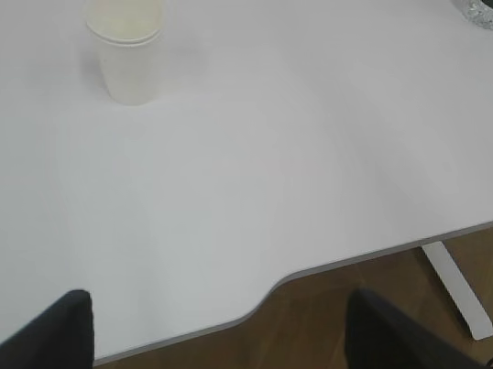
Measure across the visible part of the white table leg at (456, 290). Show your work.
Real size ≈ 6.3 cm
Endpoints: (449, 295), (469, 283)
Size in the image = √((469 − 449)² + (295 − 283)²) = 23 px
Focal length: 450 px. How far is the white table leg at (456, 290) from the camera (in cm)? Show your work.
Depth = focal length × real size / size in the image = 450 × 6.3 / 23 = 123.3 cm
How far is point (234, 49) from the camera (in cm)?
52.6
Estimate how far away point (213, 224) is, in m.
0.402
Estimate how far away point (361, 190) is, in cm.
43.3
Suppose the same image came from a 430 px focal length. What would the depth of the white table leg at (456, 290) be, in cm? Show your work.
Depth = focal length × real size / size in the image = 430 × 6.3 / 23 = 117.8 cm
